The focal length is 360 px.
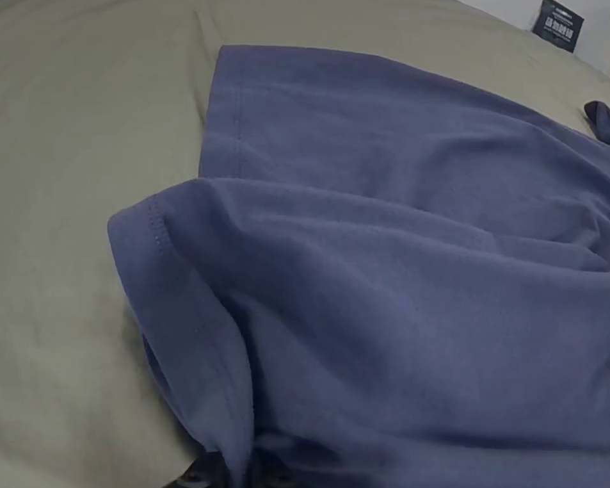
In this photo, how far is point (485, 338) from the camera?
0.128 meters

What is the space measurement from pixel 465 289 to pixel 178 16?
0.373 m

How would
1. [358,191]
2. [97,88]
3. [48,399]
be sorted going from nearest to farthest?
[48,399] < [358,191] < [97,88]

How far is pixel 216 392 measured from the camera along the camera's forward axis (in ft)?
0.343

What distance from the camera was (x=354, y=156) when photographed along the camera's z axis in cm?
20.0

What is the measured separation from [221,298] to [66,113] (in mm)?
187

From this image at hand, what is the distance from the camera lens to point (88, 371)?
0.111 metres

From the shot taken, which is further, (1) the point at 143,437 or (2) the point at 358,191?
(2) the point at 358,191

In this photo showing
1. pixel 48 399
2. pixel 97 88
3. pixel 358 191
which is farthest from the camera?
pixel 97 88

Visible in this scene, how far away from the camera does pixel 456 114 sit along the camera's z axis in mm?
249

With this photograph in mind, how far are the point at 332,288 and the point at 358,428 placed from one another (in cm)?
4.8

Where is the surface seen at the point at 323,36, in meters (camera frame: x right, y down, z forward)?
(0.026, -0.204, 0.326)

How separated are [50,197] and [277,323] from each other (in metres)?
0.137

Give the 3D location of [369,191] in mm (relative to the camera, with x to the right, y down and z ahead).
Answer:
(33, -27, 184)

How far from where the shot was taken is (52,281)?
129 millimetres

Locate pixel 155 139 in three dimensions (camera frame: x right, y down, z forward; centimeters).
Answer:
(-8.3, -6.2, 19.2)

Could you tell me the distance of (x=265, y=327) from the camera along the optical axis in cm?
12.0

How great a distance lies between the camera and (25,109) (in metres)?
0.203

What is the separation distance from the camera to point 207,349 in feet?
0.364

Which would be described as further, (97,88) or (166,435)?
(97,88)

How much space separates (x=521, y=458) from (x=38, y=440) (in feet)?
0.614

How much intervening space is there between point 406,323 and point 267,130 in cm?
13.7
